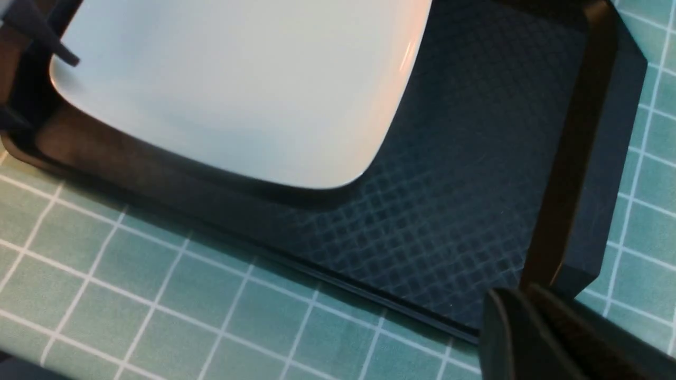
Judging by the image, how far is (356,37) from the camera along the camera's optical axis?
37.0cm

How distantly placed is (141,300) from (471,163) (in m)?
0.253

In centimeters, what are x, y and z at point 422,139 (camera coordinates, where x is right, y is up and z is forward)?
(5.6, 4.5, 36.3)

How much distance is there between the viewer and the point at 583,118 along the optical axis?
361 millimetres

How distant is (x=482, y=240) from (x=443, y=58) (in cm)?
14.9

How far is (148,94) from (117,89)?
0.021 metres

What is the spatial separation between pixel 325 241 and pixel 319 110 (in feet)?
0.318

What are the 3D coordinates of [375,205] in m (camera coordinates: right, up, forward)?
(0.020, -0.005, 0.347)

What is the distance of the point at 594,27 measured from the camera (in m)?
0.396

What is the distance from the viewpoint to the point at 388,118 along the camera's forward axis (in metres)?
0.341

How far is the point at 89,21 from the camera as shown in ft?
1.146

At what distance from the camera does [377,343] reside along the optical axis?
32.3cm

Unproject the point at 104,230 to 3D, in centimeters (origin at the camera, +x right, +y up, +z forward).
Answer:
(-16.7, -2.2, 33.1)

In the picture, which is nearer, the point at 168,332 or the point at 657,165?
the point at 168,332

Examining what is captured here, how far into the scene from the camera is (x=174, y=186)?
0.339m

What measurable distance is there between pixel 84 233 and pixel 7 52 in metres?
0.136

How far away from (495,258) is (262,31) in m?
0.243

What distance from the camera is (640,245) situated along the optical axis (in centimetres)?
35.8

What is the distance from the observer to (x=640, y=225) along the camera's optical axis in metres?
0.362
